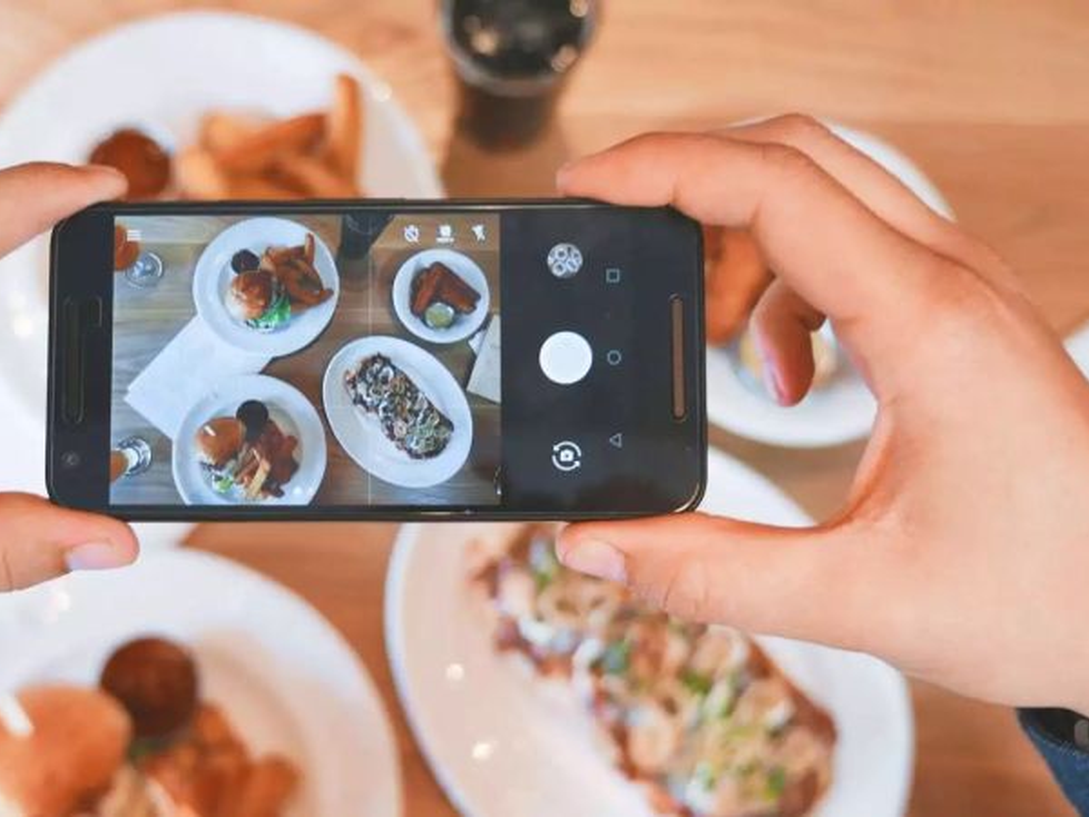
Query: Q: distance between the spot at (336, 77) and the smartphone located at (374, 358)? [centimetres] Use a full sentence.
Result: A string stretched from the spot at (336, 77) to the smartphone located at (374, 358) would measure 13.8 cm.
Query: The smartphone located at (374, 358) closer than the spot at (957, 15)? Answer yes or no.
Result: yes
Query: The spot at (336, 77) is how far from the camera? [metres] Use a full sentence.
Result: From the lens, the spot at (336, 77) is about 0.470 m away.
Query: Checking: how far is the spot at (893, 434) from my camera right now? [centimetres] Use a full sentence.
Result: Seen from the camera, the spot at (893, 434) lies at a depth of 34.8 cm.
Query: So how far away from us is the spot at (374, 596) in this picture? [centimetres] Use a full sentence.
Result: Relative to the camera, the spot at (374, 596) sits at a depth of 46.7 cm.
